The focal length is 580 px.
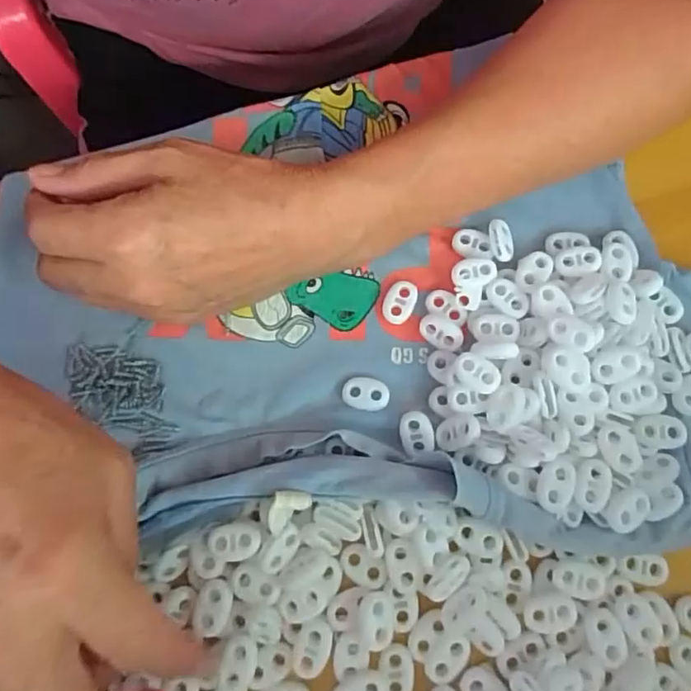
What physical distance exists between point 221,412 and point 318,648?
0.113m

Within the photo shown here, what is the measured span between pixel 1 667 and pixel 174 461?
9.7 centimetres

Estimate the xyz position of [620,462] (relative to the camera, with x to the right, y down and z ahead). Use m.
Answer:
(0.123, 0.051, 0.249)

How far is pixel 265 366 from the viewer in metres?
0.295

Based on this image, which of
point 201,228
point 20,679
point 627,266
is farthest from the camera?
point 627,266

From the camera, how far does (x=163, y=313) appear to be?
0.867 feet

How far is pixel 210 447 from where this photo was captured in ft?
0.935

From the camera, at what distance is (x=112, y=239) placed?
237 millimetres

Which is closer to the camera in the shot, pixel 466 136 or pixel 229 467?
pixel 466 136

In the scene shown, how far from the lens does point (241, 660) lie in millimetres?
264

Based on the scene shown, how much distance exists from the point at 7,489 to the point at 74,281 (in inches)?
3.72

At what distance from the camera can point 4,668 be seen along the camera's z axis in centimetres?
20.5

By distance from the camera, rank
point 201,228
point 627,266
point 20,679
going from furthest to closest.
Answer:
point 627,266 > point 201,228 > point 20,679

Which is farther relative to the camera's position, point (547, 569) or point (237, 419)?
point (237, 419)

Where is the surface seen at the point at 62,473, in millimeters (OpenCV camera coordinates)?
(-98, 44, 217)

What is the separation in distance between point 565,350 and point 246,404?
6.08 inches

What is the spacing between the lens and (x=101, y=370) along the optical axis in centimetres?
29.8

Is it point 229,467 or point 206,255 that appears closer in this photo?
point 206,255

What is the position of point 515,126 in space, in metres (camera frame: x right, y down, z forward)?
(0.076, -0.098, 0.244)

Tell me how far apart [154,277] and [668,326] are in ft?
0.778

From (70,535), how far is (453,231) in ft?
0.695

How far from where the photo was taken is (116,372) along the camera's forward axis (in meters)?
0.296

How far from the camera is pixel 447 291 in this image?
0.284 metres
